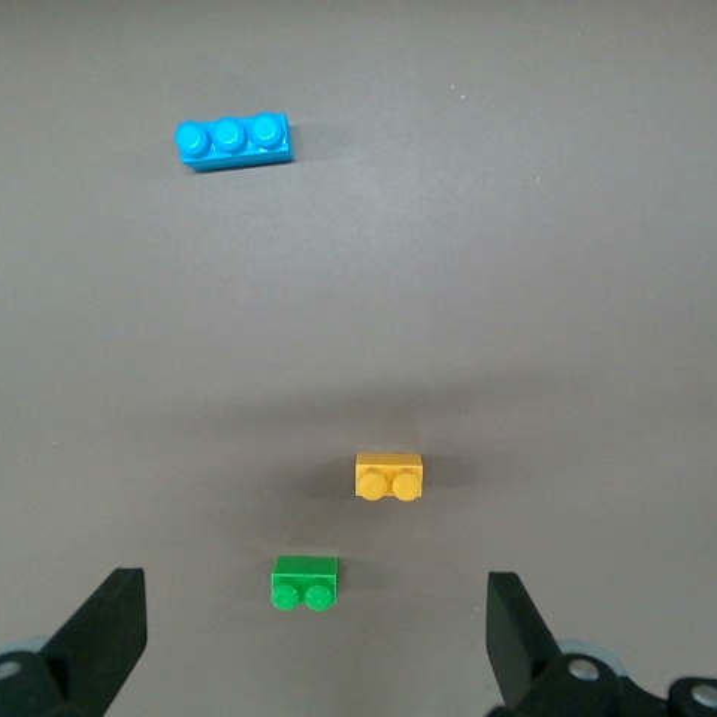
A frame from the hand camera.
Determine if the small orange-yellow two-stud plastic brick at x=383, y=474 is positioned left of the end effector. Return a boolean.
=> False
Operator question: is the blue brick at x=229, y=142 on the right of the gripper? Return a boolean.
=> False
Is the gap between the fingertips and the green brick at x=302, y=578 smaller than 220 millimetres? Return a boolean.
=> False
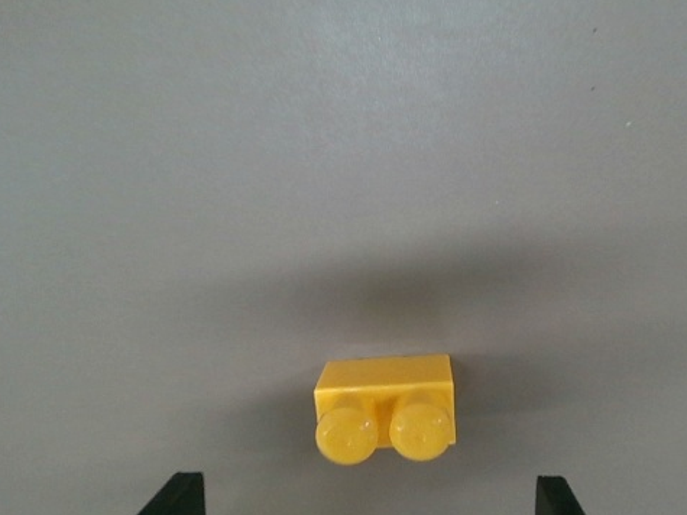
Is the gap between the fingertips and the small orange-yellow two-stud plastic brick smaller than 190 millimetres? Return a boolean.
=> True
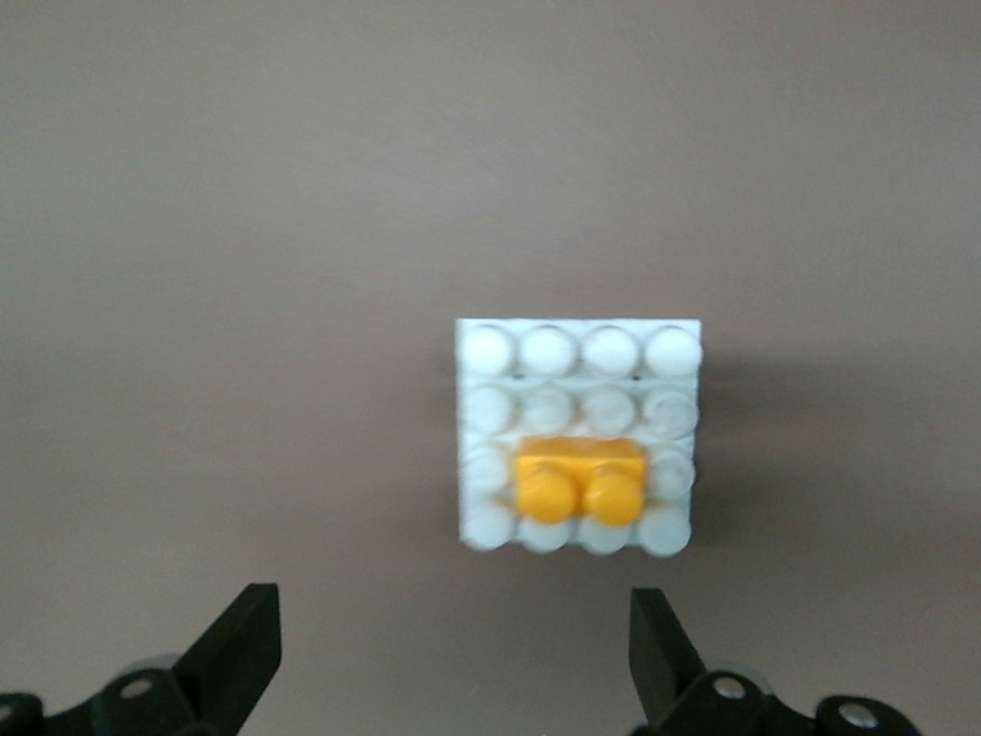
Is the gap between the fingertips and the orange-yellow block smaller than 100 millimetres? Return a boolean.
=> False
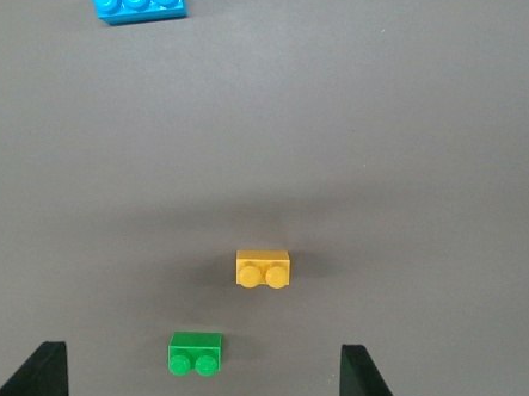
Is the gap between the fingertips and the green brick at x=192, y=350 smaller than 1000 millimetres? Return a boolean.
=> True
